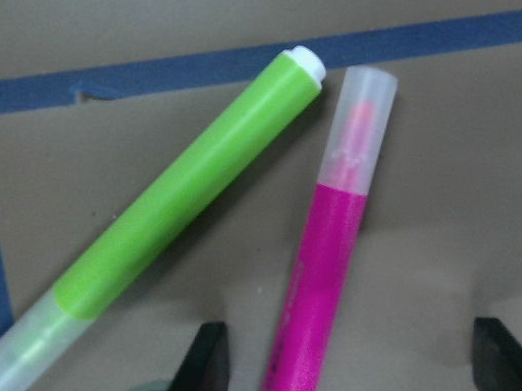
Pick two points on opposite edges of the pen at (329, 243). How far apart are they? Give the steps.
Physical size ≈ 1.5 cm
Edge pixels: (302, 236), (352, 249)
Size in pixels = sqrt((352 - 302)^2 + (249 - 236)^2) = 52 px
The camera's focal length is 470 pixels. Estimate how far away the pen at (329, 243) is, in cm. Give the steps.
Depth = focal length * physical size / size in pixels = 470 * 1.5 / 52 = 13.6 cm
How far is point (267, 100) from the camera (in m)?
0.132
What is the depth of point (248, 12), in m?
0.144
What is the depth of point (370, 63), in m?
0.147
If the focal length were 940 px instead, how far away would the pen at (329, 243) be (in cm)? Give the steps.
Depth = focal length * physical size / size in pixels = 940 * 1.5 / 52 = 27.1 cm
